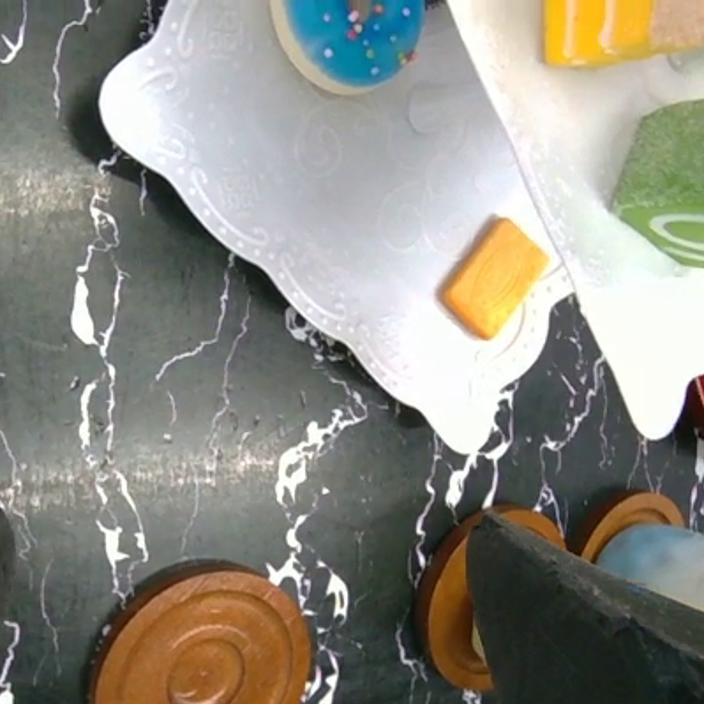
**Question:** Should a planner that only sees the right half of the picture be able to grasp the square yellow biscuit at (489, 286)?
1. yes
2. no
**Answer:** 1.

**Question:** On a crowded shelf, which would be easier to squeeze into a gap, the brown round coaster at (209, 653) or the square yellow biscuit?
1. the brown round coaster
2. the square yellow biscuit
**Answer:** 2.

